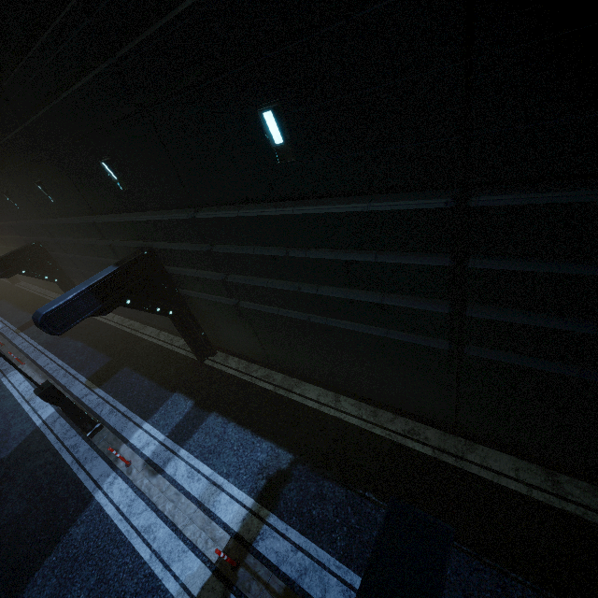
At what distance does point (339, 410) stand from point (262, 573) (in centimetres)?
399

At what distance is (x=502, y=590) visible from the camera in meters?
5.10

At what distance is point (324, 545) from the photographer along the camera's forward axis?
6277 mm

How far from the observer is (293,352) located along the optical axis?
936cm

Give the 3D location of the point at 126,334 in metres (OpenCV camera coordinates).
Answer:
(-9.01, 1.83, 15.63)

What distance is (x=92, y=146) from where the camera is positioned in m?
8.27

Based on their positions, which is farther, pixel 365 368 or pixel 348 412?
pixel 348 412

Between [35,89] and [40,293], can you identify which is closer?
[35,89]

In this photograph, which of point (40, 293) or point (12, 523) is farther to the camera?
point (40, 293)

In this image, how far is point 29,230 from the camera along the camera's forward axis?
16359 millimetres

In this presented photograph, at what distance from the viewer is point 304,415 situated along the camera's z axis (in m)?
8.88

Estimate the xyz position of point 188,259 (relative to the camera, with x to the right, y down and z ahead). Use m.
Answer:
(-3.28, -1.18, 8.85)

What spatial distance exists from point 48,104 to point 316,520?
41.4 feet

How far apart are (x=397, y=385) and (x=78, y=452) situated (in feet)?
35.3

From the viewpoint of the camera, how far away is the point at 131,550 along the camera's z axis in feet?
23.7

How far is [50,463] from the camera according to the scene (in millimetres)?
10078

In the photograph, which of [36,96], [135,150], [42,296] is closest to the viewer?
[135,150]

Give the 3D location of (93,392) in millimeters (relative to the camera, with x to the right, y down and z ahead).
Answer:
(-8558, 3918, 12477)

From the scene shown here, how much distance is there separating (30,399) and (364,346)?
50.4ft

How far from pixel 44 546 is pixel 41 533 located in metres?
0.47

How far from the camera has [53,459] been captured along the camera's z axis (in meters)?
10.2

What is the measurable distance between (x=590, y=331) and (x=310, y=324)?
5061mm

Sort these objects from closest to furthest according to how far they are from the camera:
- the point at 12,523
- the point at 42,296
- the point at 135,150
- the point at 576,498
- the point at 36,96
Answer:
1. the point at 576,498
2. the point at 135,150
3. the point at 36,96
4. the point at 12,523
5. the point at 42,296
